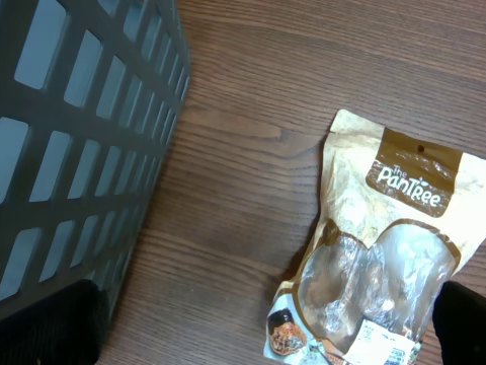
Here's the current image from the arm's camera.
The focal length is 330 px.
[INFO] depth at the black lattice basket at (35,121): 116 mm
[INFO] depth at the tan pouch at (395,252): 271 mm
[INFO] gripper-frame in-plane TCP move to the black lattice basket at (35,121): 79 mm left, 41 mm up
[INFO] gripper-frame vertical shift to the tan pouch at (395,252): 98 mm down
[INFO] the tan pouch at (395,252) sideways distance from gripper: 112 mm right
